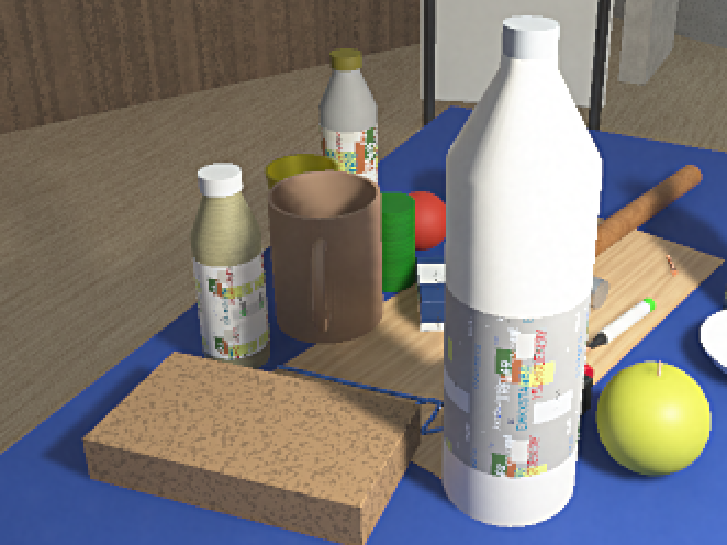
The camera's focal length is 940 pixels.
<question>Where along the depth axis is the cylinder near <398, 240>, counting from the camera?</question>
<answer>82.4 cm</answer>
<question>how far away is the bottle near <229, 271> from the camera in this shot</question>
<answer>71.0 cm</answer>
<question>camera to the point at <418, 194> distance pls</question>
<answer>89.2 cm</answer>
